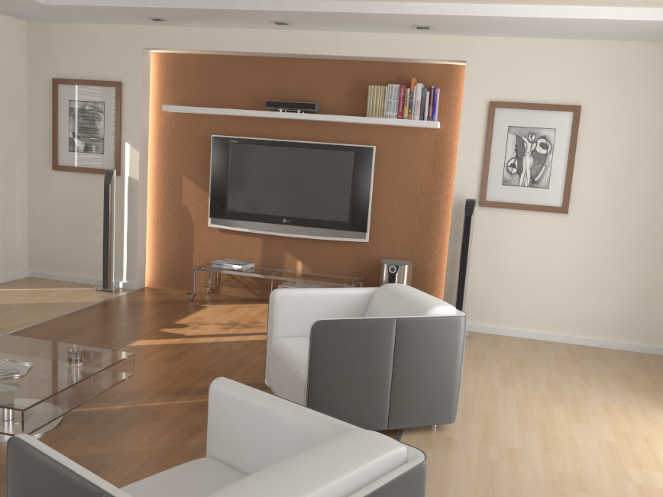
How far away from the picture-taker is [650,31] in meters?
4.98

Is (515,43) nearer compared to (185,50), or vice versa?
(515,43)

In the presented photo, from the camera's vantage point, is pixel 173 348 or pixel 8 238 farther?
pixel 8 238

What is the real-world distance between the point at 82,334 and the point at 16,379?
189 centimetres

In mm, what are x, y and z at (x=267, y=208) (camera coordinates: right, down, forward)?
(-605, -384, 6460)

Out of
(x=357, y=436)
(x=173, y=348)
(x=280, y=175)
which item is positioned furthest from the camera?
(x=280, y=175)

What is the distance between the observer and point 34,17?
642 cm

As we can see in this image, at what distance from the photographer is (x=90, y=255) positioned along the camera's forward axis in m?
6.81

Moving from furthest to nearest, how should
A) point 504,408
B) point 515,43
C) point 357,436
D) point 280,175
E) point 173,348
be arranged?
point 280,175, point 515,43, point 173,348, point 504,408, point 357,436

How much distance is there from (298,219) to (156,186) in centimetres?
154

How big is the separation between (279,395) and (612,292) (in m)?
3.28

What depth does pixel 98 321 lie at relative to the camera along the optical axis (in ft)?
17.9

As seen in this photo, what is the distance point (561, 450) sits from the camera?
3.55m

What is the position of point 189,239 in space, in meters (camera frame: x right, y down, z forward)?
(-1.41, -0.09, 6.79)

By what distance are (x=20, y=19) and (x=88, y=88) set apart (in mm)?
907

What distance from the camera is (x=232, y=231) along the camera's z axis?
6674 millimetres

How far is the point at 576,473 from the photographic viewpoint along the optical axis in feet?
10.8

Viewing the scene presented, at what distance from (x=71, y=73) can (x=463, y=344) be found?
4.91 m

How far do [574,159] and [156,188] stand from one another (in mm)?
3953

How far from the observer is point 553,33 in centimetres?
531

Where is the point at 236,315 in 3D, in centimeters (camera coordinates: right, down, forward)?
(-83, 59, 595)

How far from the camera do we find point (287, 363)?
3.63 m

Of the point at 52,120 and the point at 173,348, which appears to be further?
the point at 52,120
